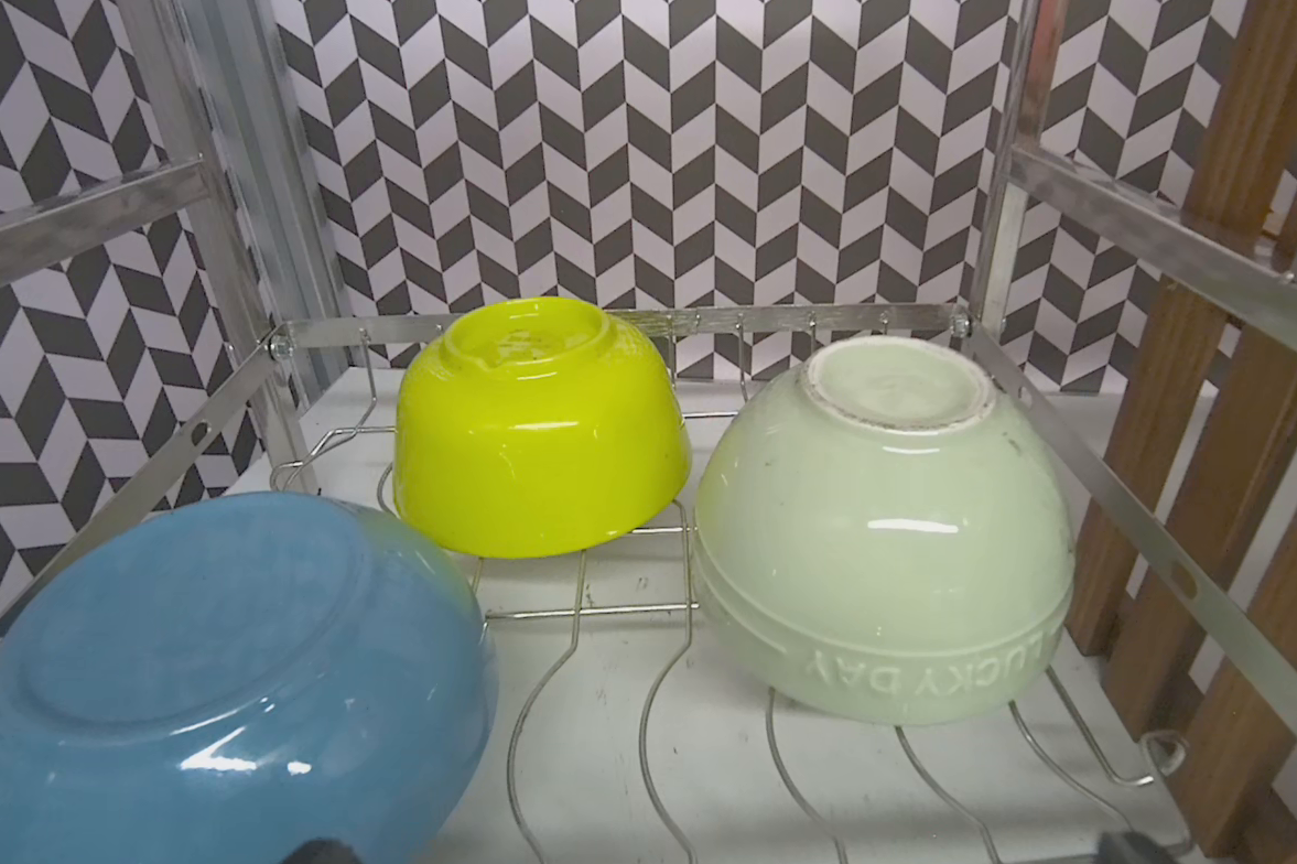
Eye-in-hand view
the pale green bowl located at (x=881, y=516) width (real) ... 10 cm
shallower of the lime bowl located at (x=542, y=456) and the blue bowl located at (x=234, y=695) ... the blue bowl
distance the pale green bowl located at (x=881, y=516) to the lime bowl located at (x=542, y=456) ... 12 cm
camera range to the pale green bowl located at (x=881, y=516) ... 19 cm
